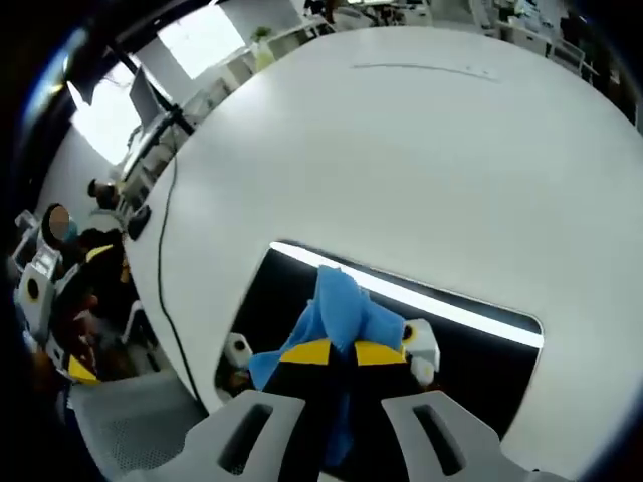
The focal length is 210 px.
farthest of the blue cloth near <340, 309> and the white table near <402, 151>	the white table
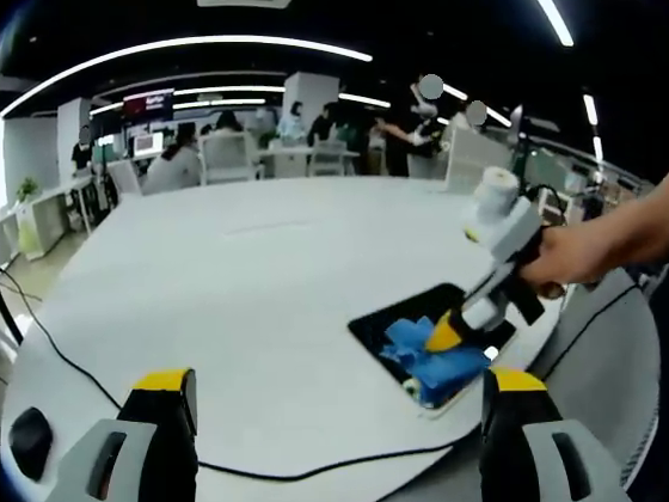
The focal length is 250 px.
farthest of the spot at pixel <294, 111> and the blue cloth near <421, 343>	the spot at pixel <294, 111>
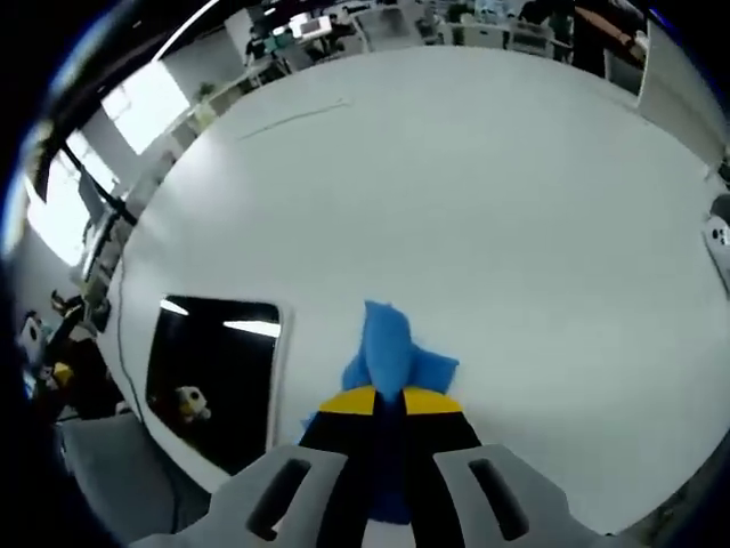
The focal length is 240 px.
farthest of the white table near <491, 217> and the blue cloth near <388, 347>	the white table
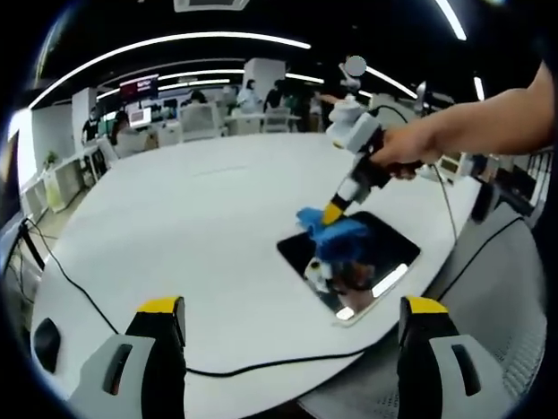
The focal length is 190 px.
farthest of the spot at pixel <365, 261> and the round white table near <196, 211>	the round white table near <196, 211>
